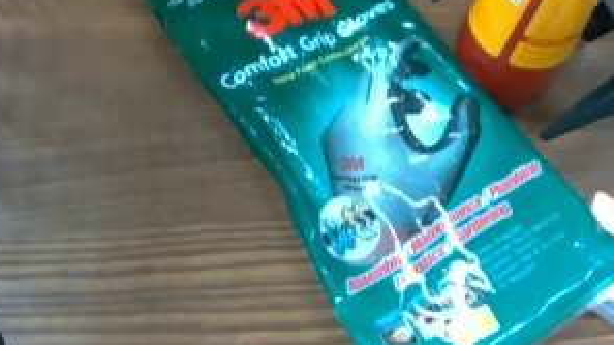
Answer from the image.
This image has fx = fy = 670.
Seen from the camera, the surface at (387, 315) lies at a depth of 31 cm.
The surface at (275, 120) and the surface at (203, 341) sit about 11 cm from each other.
Straight-line distance, the surface at (369, 102) to the surface at (538, 220): 11 cm.
The distance from the camera to the surface at (275, 120) is 35 cm.
From the lens, the surface at (329, 215) is about 34 cm away.
